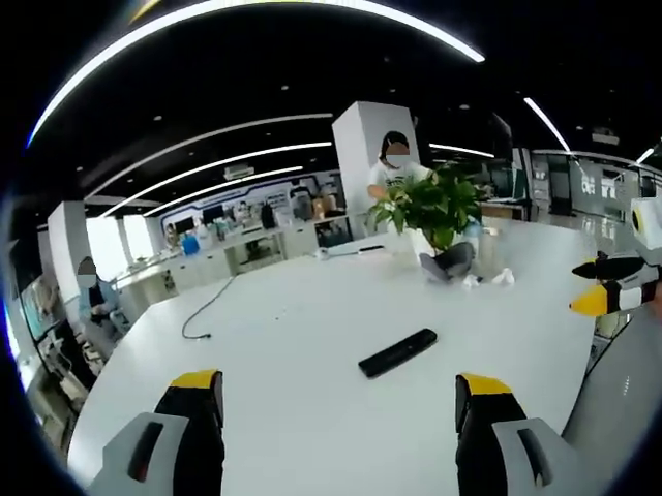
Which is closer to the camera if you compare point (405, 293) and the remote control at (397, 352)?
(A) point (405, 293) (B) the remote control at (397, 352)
(B)
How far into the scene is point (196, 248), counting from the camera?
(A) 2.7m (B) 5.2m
(A)
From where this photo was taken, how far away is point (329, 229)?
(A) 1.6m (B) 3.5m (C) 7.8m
(B)
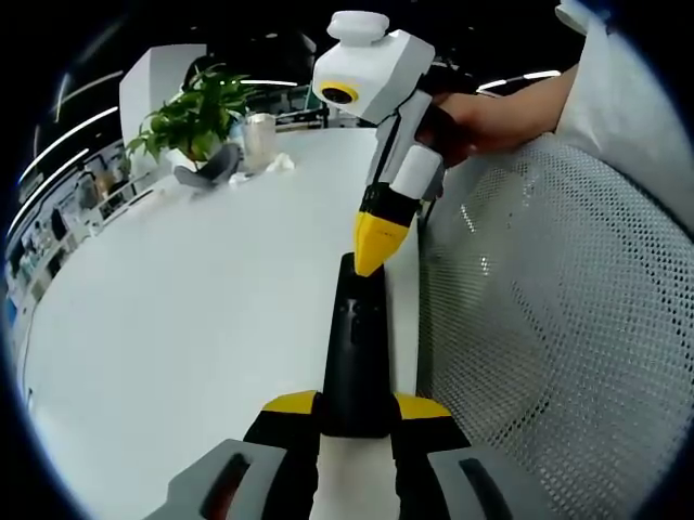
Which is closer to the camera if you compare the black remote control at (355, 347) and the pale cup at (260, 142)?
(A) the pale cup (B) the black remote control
(B)
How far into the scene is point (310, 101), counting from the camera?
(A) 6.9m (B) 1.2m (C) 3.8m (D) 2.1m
(B)
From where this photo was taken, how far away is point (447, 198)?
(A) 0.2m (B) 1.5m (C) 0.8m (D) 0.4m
(A)
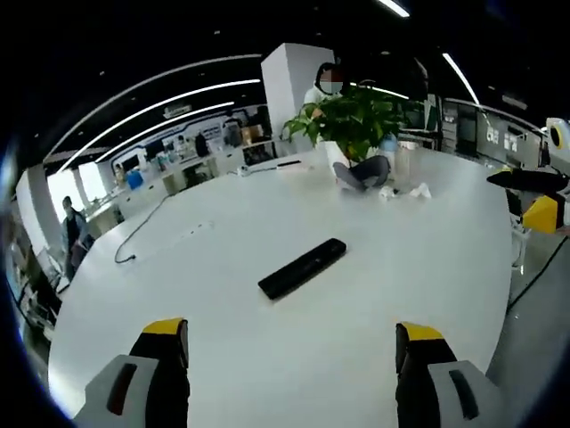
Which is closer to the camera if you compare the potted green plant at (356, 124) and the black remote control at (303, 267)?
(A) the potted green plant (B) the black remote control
(B)
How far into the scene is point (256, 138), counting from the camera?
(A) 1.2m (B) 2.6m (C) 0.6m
(B)
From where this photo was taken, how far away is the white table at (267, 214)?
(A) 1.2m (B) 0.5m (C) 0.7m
(B)
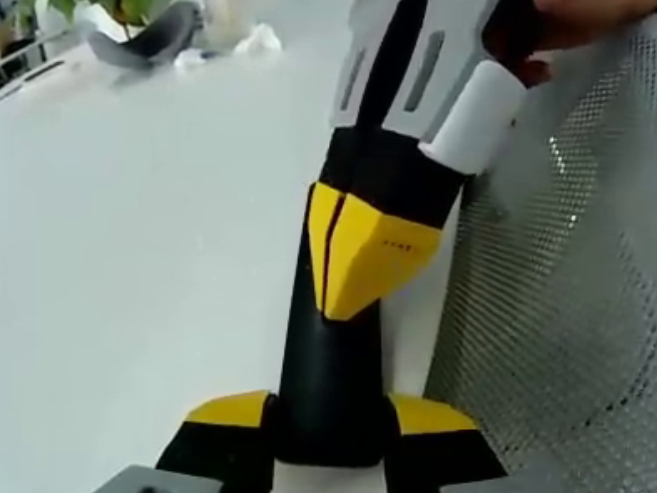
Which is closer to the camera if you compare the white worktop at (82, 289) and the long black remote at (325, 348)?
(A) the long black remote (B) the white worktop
(A)
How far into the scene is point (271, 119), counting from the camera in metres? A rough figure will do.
0.3m
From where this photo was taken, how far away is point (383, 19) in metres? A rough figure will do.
0.1m
